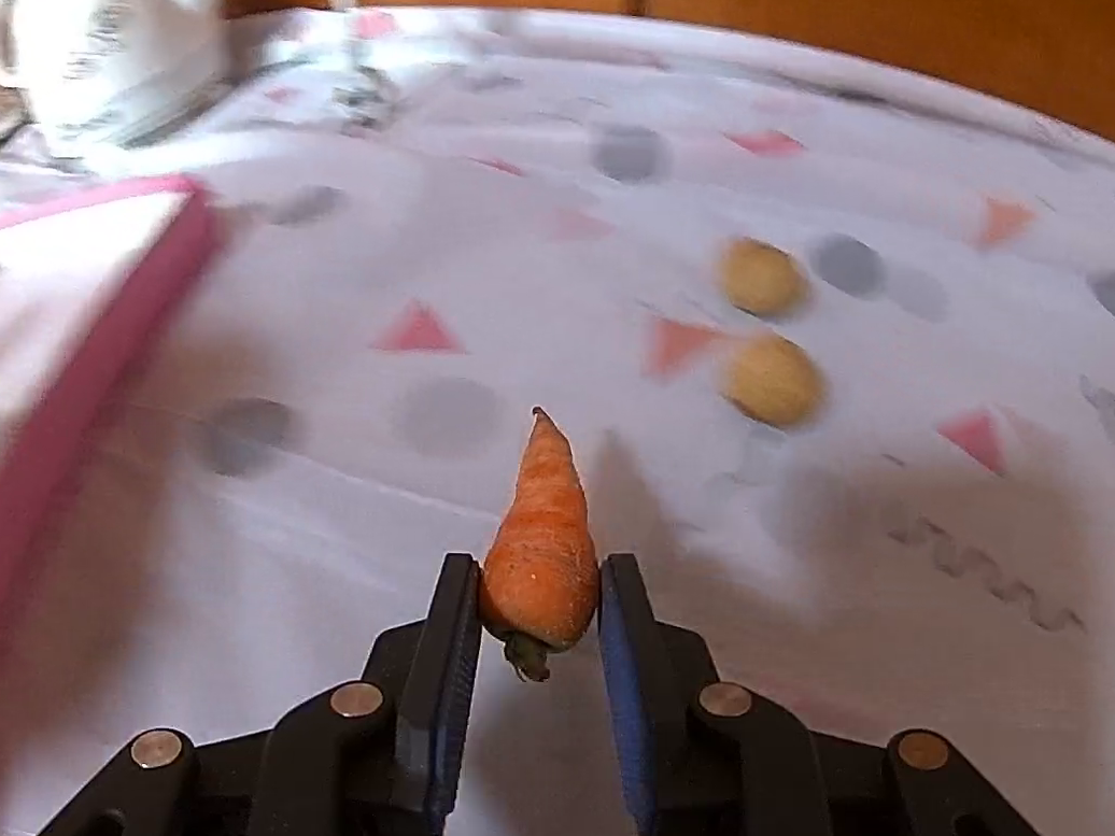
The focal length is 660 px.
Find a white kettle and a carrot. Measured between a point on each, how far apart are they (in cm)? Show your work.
White kettle: pixel (112, 40), depth ≈ 30.2 cm
Carrot: pixel (537, 575), depth ≈ 11.0 cm
Gap across the image ≈ 36.1 cm
Depth gap = 30.2 - 11.0 = 19.2 cm
Distance = √(gap across the image² + depth gap²) = √(36.1² + 19.2²) = 40.9 cm
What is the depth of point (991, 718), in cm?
11.9
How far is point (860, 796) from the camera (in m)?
0.06
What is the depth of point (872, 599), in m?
0.14
